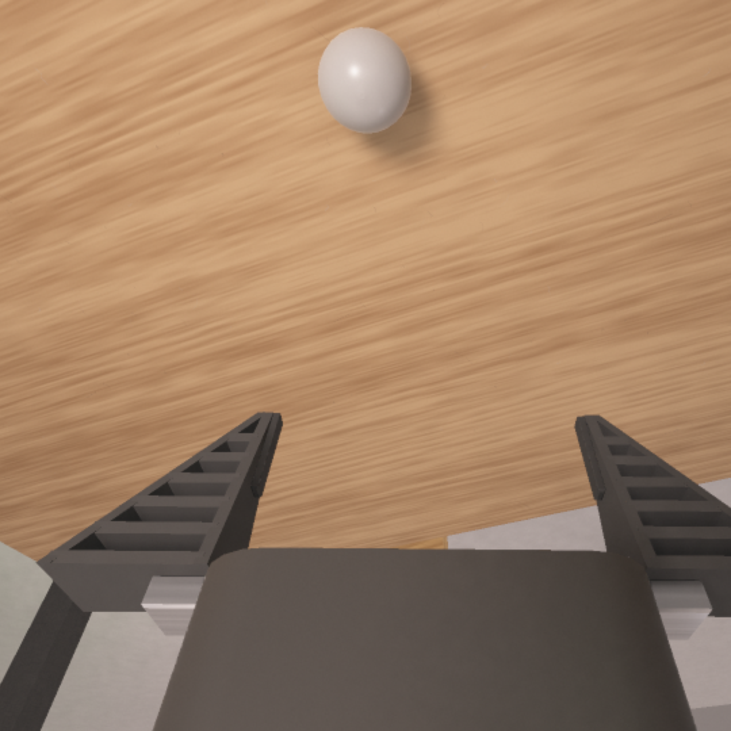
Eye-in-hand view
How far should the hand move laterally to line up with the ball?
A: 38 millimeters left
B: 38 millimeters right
A
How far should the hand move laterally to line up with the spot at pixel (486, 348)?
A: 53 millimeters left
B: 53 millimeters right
B
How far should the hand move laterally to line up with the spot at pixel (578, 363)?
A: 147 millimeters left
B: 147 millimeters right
B
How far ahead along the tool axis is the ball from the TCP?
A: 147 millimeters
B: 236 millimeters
B
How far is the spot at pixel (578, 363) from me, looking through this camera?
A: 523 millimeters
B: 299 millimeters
A
